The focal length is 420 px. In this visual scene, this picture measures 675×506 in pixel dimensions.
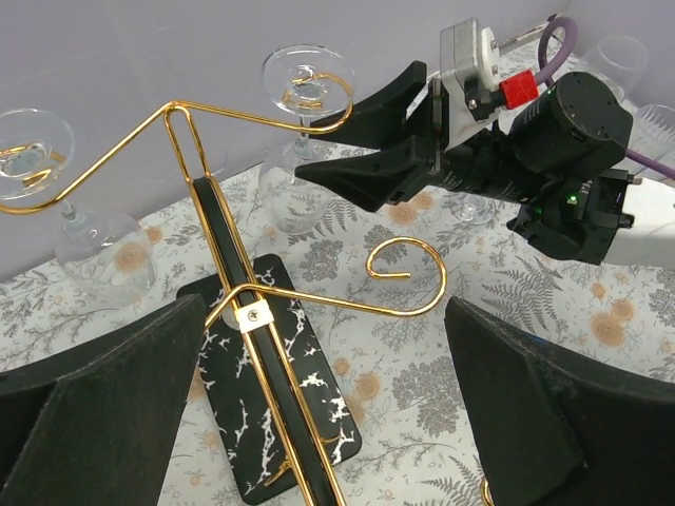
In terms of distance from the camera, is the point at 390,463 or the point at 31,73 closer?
the point at 31,73

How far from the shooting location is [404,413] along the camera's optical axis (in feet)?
1.594

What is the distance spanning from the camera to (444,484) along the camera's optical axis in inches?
17.99

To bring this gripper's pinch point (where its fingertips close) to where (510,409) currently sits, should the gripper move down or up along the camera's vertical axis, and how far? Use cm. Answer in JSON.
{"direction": "down", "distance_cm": 1.9}

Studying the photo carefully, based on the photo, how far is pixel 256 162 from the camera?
0.631 m

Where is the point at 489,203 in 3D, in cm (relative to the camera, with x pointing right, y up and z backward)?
(24.2, 8.0, -62.1)

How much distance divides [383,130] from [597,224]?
0.624 feet

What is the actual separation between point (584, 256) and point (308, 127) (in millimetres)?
259

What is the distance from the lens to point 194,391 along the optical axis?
0.482 meters

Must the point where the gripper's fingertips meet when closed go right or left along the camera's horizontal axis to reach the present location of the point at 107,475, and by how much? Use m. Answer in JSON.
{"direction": "left", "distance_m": 0.045}

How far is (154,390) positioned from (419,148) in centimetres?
24.4

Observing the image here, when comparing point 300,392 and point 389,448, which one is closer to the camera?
point 300,392

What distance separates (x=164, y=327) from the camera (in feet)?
0.374

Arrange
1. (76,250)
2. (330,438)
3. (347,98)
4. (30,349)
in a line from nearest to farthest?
(347,98)
(330,438)
(30,349)
(76,250)

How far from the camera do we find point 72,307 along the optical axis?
51.6 centimetres

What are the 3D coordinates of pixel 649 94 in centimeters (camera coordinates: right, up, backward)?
(58.9, 29.9, -75.2)

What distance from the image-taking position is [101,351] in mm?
91

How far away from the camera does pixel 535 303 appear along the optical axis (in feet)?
1.827

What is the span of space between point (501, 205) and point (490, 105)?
1.325 ft

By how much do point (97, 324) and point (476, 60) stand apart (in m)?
0.500

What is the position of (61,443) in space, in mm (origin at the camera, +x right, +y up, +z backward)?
(-46, -32, -70)

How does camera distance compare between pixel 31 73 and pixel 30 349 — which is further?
pixel 30 349

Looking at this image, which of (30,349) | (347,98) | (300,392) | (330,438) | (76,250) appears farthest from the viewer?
(76,250)

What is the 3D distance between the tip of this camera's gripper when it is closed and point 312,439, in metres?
0.111

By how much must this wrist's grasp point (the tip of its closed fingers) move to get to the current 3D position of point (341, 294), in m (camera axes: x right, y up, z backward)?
(0.017, -0.032, -0.396)

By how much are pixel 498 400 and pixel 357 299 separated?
439 mm

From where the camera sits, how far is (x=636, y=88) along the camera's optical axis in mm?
766
